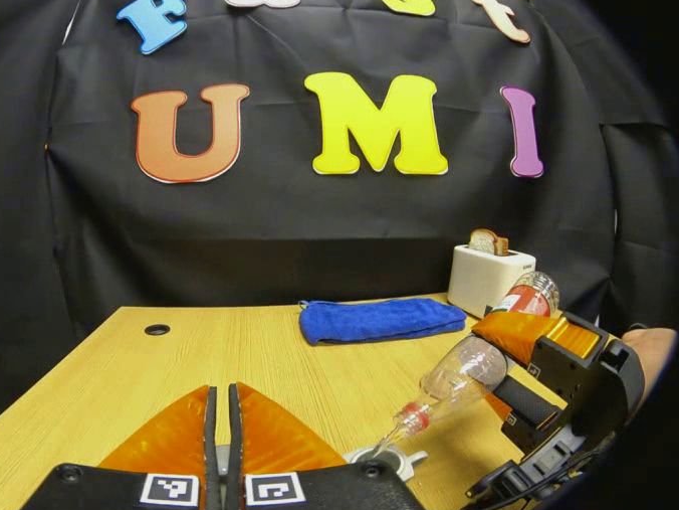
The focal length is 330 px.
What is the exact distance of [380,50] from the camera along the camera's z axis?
0.705 meters

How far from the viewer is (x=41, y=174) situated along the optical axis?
537 millimetres

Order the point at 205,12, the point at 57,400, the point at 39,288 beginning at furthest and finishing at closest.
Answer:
the point at 205,12, the point at 39,288, the point at 57,400

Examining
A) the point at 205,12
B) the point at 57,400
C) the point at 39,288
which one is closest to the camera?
the point at 57,400

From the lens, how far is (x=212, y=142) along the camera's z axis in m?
0.668

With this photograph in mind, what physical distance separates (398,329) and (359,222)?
0.288 metres

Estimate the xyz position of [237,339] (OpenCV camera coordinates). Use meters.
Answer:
(-0.177, 0.175, 0.540)

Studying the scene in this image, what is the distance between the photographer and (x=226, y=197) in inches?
26.61

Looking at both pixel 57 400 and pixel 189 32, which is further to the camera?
pixel 189 32

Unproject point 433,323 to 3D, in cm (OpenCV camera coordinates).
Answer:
(18.8, 14.2, 58.9)

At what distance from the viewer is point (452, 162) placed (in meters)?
0.759

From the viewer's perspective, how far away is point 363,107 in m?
0.710

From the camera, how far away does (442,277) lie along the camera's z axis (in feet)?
2.670

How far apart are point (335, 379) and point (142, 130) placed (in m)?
0.760

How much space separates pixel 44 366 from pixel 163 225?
0.556 meters

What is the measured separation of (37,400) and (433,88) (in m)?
1.082

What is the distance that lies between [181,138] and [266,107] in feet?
0.743

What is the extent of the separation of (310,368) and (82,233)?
2.236 ft

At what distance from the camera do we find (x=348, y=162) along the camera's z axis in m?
0.722

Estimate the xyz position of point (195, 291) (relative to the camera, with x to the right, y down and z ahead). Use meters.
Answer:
(-0.334, 0.099, 0.692)

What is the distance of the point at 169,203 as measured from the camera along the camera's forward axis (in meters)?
0.649

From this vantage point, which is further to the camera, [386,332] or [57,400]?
[386,332]

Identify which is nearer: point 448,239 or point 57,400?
point 57,400
